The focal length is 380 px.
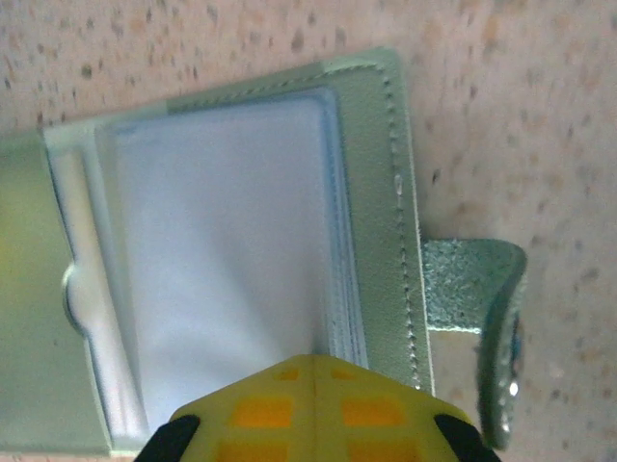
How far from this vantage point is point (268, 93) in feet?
0.299

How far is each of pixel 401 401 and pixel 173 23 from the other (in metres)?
0.102

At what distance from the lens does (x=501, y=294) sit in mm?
83

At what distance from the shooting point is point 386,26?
81mm

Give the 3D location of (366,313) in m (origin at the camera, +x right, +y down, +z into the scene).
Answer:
(0.014, 0.019, 0.093)

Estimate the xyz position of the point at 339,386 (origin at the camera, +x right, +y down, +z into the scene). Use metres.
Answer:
(0.006, 0.030, 0.074)

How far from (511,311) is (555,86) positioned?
48 mm

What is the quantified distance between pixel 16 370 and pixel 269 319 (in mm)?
109

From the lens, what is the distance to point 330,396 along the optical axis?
0.070 m

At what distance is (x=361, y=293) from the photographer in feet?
0.303

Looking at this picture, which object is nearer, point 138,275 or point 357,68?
point 357,68

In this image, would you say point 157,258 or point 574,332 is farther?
point 157,258

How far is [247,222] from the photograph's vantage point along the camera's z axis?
98 mm

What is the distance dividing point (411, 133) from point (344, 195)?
2.0 cm

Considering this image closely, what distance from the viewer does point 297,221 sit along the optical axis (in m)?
0.094

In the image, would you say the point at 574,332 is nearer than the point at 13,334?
Yes

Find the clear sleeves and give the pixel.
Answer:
[232,232]

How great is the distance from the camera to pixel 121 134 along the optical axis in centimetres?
10.6
